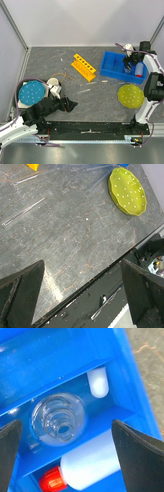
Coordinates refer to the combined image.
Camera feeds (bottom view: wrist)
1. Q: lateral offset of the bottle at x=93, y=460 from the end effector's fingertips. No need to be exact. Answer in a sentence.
In the left-right direction, the bottle at x=93, y=460 is displaced from the claw by 4 cm right.
